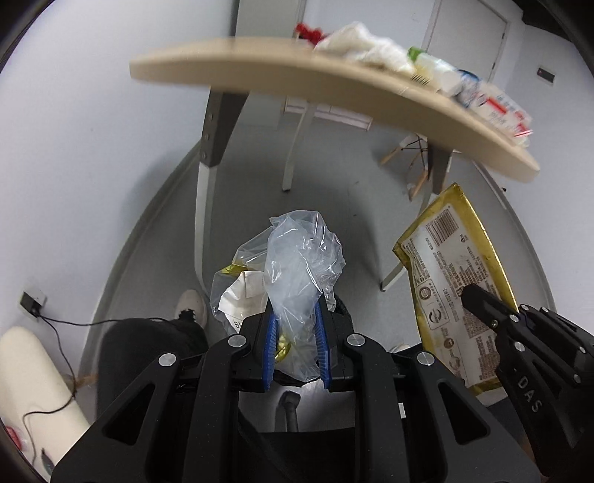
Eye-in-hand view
Can you estimate how far pixel (320, 340) is from pixel (166, 179), in centimeters?
Answer:
118.2
Depth of pixel (415, 128) from the viewer, in centimeters?
Answer:
11.3
Need the closer of pixel (299, 431) and pixel (234, 213) to the camera.
Answer:
pixel (299, 431)
